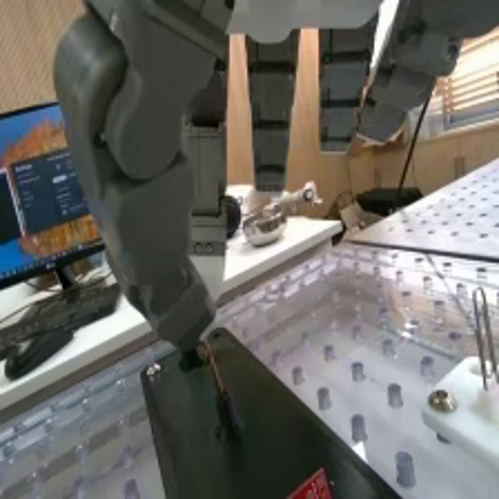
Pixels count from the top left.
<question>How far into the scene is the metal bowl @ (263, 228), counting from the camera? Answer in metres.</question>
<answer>Roughly 0.741 metres</answer>
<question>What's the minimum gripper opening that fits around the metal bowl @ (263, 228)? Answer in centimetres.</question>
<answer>Roughly 10.9 centimetres</answer>
